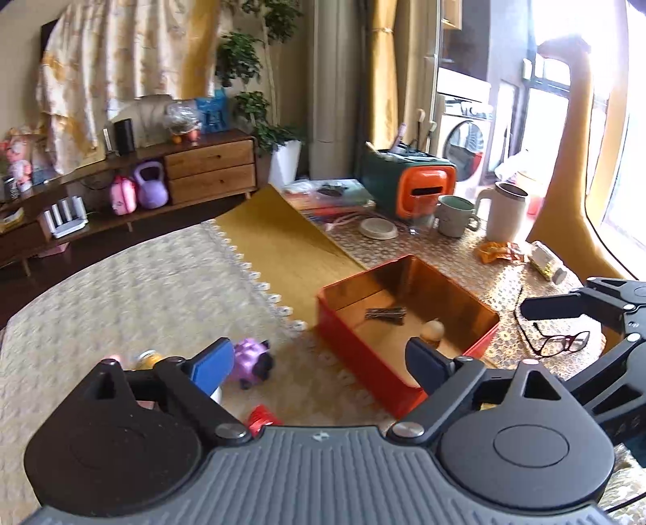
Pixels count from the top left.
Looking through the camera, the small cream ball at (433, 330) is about 37.5 centimetres away.
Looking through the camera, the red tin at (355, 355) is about 33.0 centimetres away.
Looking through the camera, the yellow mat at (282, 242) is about 60.2 centimetres away.
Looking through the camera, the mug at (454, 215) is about 60.5 centimetres away.
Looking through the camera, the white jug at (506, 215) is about 56.6 centimetres away.
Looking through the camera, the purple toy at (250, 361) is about 31.5 centimetres away.
